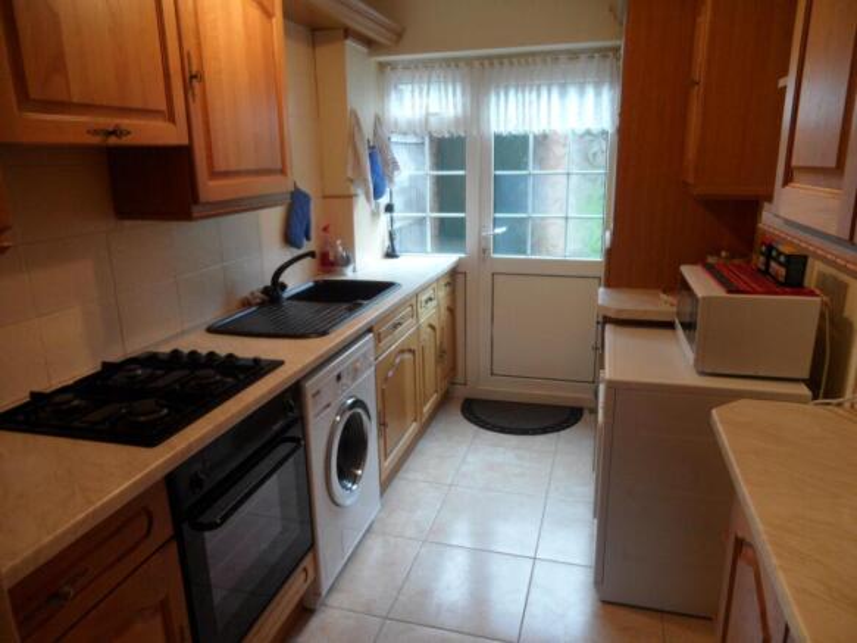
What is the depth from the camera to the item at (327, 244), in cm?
337.8
